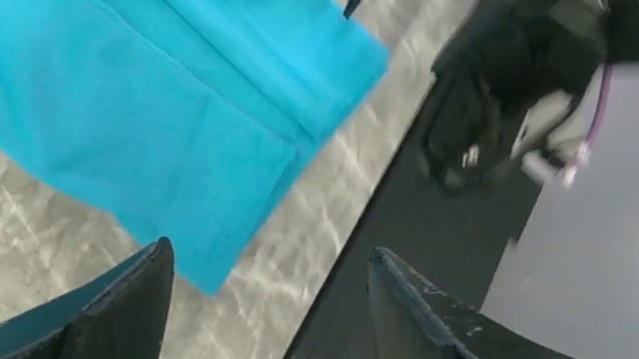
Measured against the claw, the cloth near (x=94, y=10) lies left.
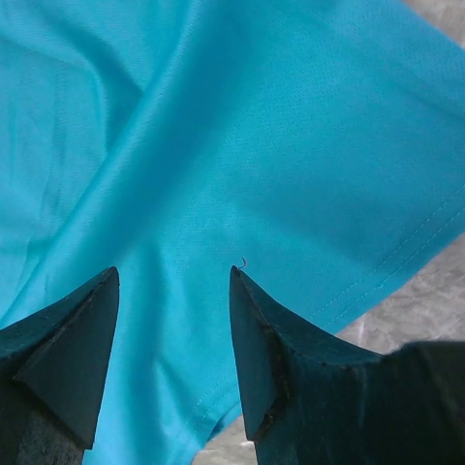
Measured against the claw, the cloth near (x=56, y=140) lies left.
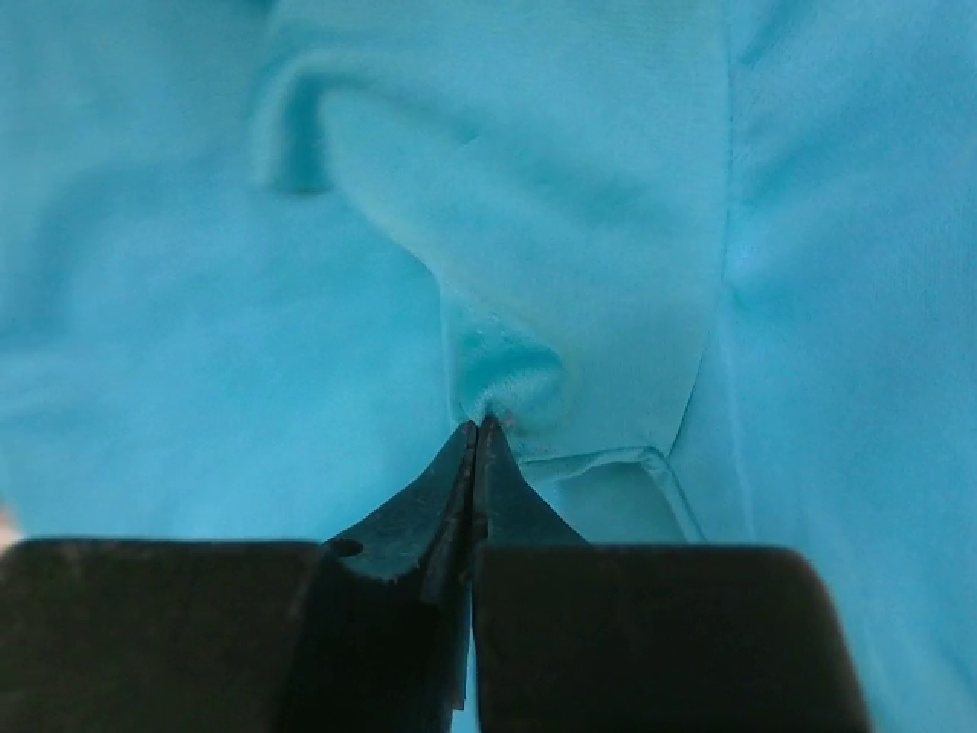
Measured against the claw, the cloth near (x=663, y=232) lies right.
